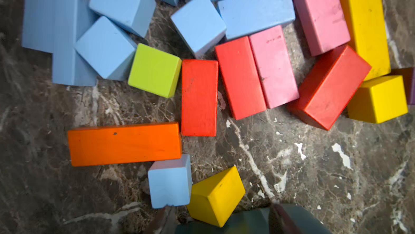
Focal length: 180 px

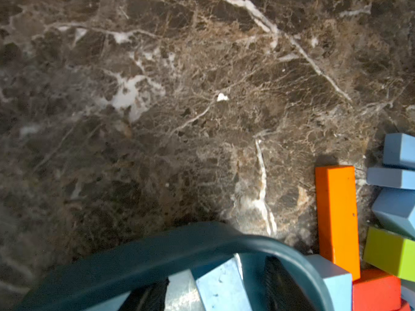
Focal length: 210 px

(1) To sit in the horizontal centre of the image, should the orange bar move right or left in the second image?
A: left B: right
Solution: A
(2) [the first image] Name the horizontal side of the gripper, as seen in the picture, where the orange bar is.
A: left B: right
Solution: A
